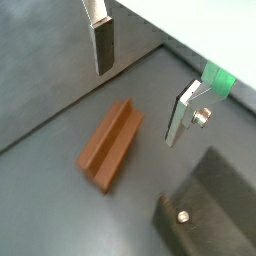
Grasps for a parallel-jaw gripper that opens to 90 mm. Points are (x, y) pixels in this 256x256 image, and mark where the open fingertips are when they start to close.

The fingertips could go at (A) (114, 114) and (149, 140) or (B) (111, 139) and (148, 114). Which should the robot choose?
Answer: A

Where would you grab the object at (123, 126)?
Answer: [[97, 139], [139, 164]]

